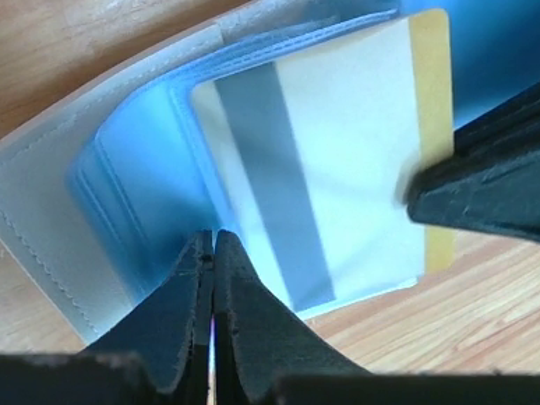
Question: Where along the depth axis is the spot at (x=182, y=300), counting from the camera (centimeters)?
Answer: Around 9.8 centimeters.

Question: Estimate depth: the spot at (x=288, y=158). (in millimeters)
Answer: Maybe 138 millimeters.

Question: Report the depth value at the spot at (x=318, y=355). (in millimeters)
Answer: Estimated at 81 millimeters.

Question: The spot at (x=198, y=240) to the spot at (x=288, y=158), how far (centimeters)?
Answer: About 2.7 centimeters, straight-line.

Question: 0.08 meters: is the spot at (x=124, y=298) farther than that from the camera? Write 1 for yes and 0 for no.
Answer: 1

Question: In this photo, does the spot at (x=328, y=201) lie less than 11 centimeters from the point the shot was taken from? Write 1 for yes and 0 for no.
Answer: 0

